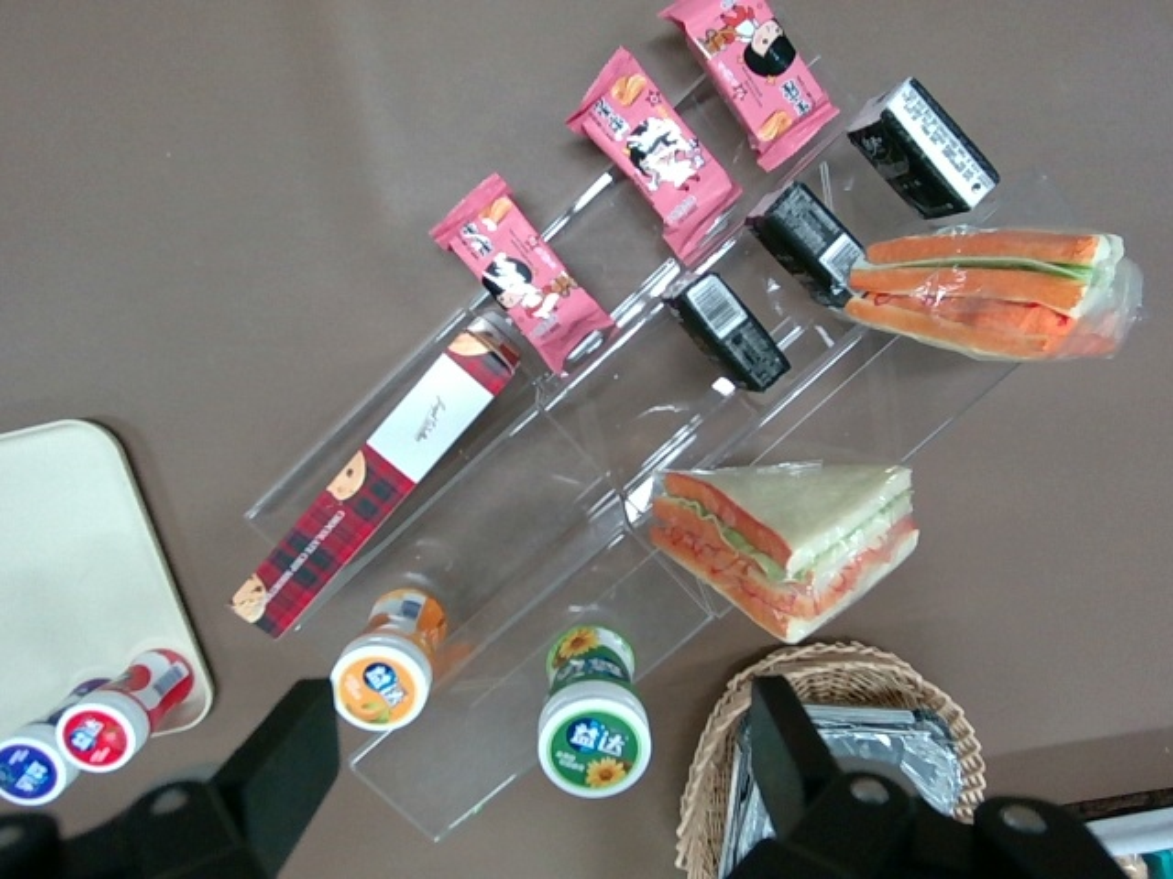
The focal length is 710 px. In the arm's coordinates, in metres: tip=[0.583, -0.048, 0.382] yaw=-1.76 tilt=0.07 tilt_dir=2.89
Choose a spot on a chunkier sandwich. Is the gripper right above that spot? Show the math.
Chunkier sandwich: pixel (792, 541)
Going straight down, the gripper lands at: (586, 409)
Gap right in the picture ≈ 0.092 m
Gap up in the picture ≈ -0.019 m
Picture right, in the arm's axes = (cos(yaw), sin(yaw)) = (cos(-1.76), sin(-1.76)) = (-0.188, -0.982)
Picture up, in the arm's axes = (-sin(yaw), cos(yaw)) = (0.982, -0.188)
Move = gap right * picture right + gap up * picture up = 0.092 * (-0.188, -0.982) + (-0.019) * (0.982, -0.188) = (-0.036, -0.087) m
New position = tip + move = (0.583, -0.048) + (-0.036, -0.087) = (0.547, -0.135) m
Length of the move = sqrt((-0.036)^2 + (-0.087)^2) = 0.094 m
Lined up (within 0.02 m)? 0.094 >= 0.02, so no
